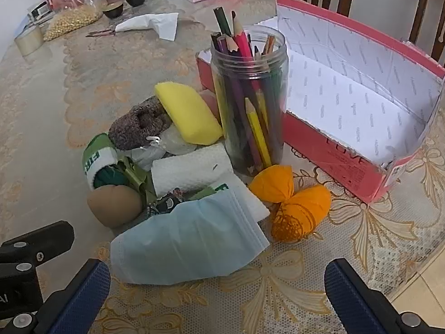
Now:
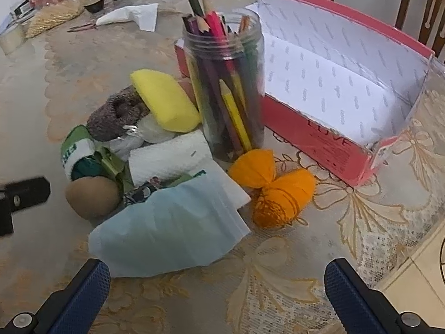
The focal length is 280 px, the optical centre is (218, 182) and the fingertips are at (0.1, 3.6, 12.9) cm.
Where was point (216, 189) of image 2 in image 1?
[239, 203]
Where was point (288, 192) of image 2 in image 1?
[305, 207]
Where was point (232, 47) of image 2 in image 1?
[259, 67]
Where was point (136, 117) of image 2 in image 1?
[159, 128]
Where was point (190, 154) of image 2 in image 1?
[211, 167]
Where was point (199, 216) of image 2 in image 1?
[222, 230]
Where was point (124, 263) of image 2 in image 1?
[145, 271]
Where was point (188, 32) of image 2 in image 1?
[216, 50]
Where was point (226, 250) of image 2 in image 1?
[245, 261]
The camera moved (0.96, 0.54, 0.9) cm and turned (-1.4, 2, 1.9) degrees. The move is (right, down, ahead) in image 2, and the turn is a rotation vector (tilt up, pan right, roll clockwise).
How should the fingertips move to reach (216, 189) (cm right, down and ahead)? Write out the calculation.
Match in image 1: (239, 203)
Lens distortion: small
Corrected for the turn = (239, 203) rotated by (1.4, -2, -1.9) degrees = (230, 196)
Disparity in x = 230 − 216 = 14 px
Pixels from centre = 230 − 218 = 12 px
Depth = (focal length × move right − pixels from centre × move ahead) ÷ disparity = (280 × 0.96 − 12 × 0.9) ÷ 14 = (268.8 − 10.8) ÷ 14 = 258 ÷ 14 = 18.4 cm
Right of the camera = (x − centre x) × depth ÷ focal length = (216 − 218) × 18.4 ÷ 280 = -0.1 cm
Down from the camera = (y − centre y) × depth ÷ focal length = (189 − 182) × 18.4 ÷ 280 = 0.5 cm
From the fingertips = (right, down, depth) − fingertips = (-0.1, 0.5, 18.4) − (0.1, 3.6, 12.9) = (-0.2, -3.1, 5.5) cm
Between the fingers? no
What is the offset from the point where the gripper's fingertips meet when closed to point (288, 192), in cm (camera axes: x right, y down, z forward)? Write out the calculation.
Match in image 1: (305, 207)
Lens distortion: small
Corrected for the turn = (305, 207) rotated by (1.4, -2, -1.9) degrees = (295, 197)
Disparity in x = 295 − 288 = 7 px, too small to triangulate
Depth by eye ≈ 21.8 cm
Right of the camera ≈ 5.6 cm
Down from the camera ≈ 0.8 cm
From the fingertips = (right, down, depth) − fingertips = (5.6, 0.8, 21.8) − (0.1, 3.6, 12.9) = (5.5, -2.8, 8.9) cm
Between the fingers? no
